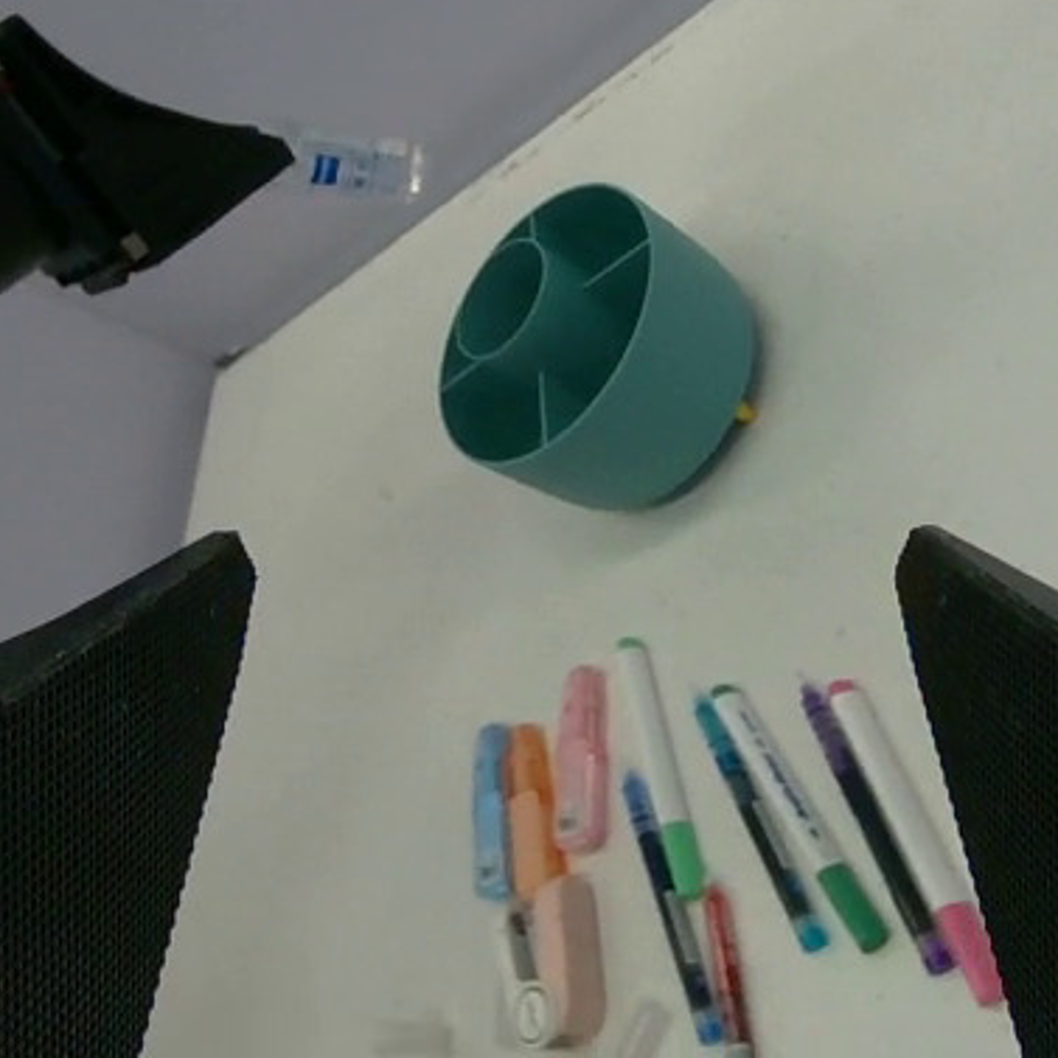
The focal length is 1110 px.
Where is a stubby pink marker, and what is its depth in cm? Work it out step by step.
Position in the image: (913, 832)
Endpoints: (840, 683), (998, 1000)
Size in pixels = sqrt((998 - 840)^2 + (1000 - 683)^2) = 354 px
Physical size ≈ 12.0 cm
Distance = focal length * physical size / size in pixels = 1110 * 12.0 / 354 = 37.6 cm
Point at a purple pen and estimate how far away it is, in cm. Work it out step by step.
Position in the image: (846, 764)
Endpoints: (803, 679), (943, 973)
Size in pixels = sqrt((943 - 803)^2 + (973 - 679)^2) = 326 px
Physical size ≈ 11.8 cm
Distance = focal length * physical size / size in pixels = 1110 * 11.8 / 326 = 40.2 cm
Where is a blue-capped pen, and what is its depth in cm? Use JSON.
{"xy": [677, 924], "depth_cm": 44.6}
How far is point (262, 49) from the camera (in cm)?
78.3
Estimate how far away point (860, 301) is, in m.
0.516
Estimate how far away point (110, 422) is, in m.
1.013
